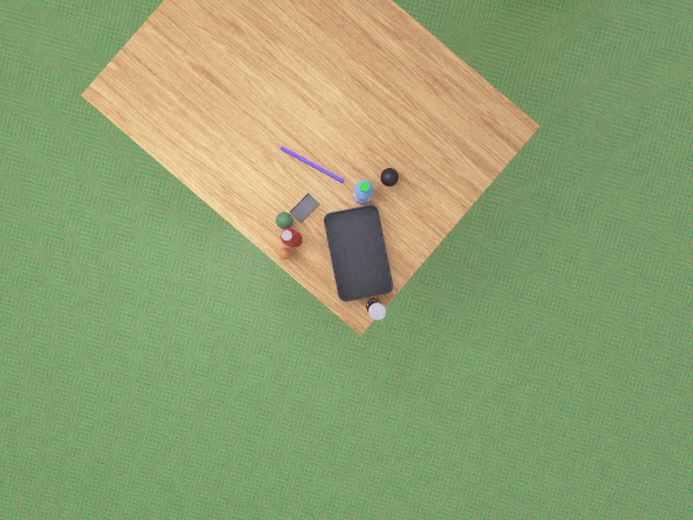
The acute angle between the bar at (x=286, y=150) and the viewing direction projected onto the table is 66°.
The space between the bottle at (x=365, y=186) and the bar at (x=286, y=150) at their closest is 4.8 centimeters.
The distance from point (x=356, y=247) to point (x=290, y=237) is 25.1 centimeters.
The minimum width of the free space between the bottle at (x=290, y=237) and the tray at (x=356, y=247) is 8.1 centimeters.
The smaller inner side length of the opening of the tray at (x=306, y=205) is 4.9 centimeters.
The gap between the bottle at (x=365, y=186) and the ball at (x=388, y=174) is 4.3 centimeters.
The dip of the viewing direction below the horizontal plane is 89°.
